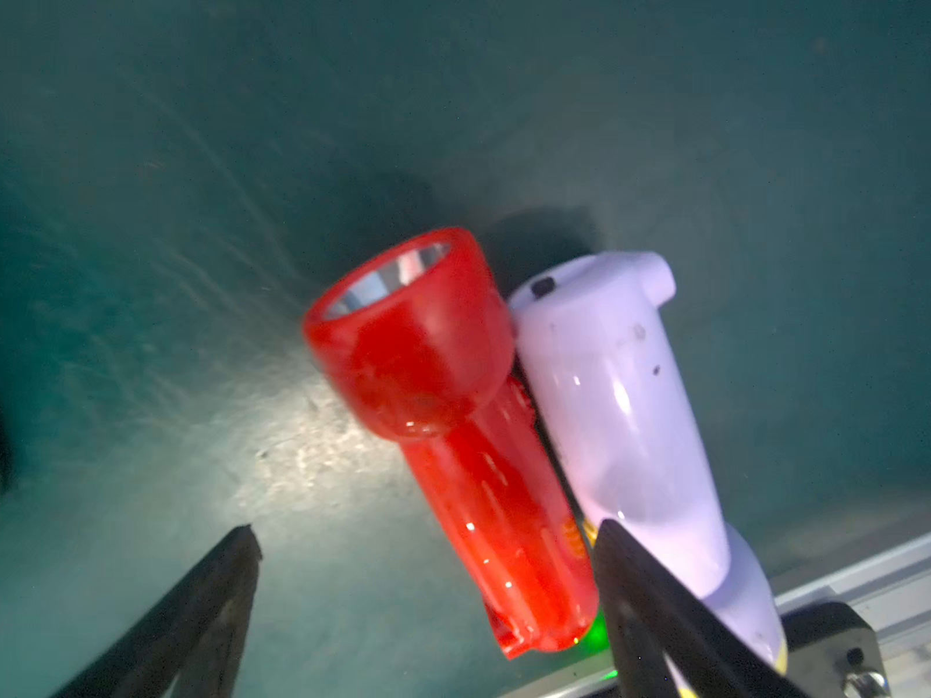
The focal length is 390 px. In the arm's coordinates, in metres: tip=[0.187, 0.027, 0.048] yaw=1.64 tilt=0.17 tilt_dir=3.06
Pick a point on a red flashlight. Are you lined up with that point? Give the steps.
Red flashlight: at (407, 330)
Where the gripper would land: (411, 447)
Gap right in the picture ≈ -0.001 m
Gap up in the picture ≈ 0.053 m
Picture right, in the arm's axes = (cos(yaw), sin(yaw)) = (cos(1.64), sin(1.64)) = (-0.069, 0.998)
Picture up, in the arm's axes = (-sin(yaw), cos(yaw)) = (-0.998, -0.069)
Move = gap right · picture right + gap up · picture up = -0.001 · (-0.069, 0.998) + 0.053 · (-0.998, -0.069) = (-0.053, -0.005) m
Target = tip + move = (0.187, 0.027) + (-0.053, -0.005) = (0.134, 0.022) m
Distance to move = √((-0.053)² + (-0.005)²) = 0.053 m
Lined up (within 0.02 m)? 0.053 ≥ 0.02, so no
